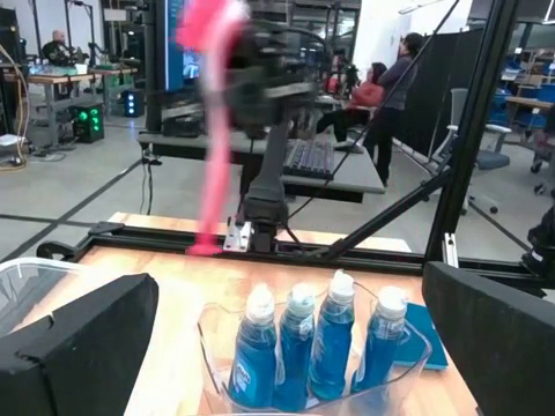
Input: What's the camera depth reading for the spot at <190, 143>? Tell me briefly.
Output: 1.168 m.
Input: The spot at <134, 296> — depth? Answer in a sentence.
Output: That's 0.087 m.
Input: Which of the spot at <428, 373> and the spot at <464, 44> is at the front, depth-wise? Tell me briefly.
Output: Should be the spot at <428, 373>.
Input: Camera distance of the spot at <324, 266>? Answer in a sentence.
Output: The spot at <324, 266> sits about 0.803 m away.
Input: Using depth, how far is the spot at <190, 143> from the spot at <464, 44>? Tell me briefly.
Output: Roughly 3.378 m.
